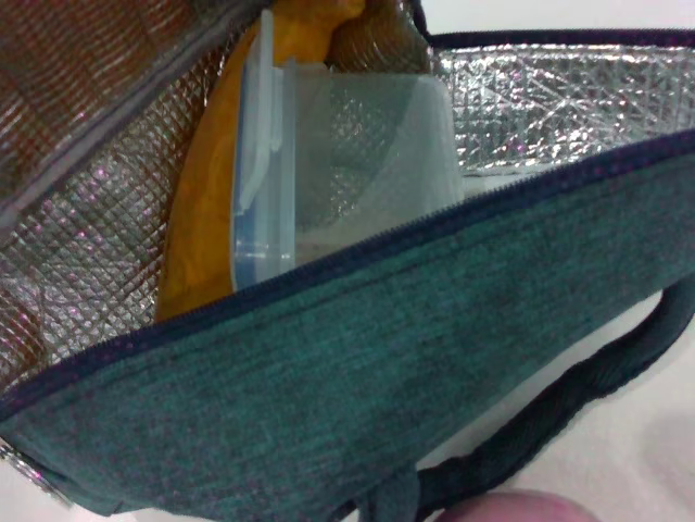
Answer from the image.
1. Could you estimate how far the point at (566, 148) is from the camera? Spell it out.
two hundred twenty-five millimetres
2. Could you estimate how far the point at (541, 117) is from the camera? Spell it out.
two hundred twenty-four millimetres
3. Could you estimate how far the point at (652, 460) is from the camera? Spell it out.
two hundred sixty-one millimetres
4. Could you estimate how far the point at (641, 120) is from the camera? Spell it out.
two hundred twenty millimetres
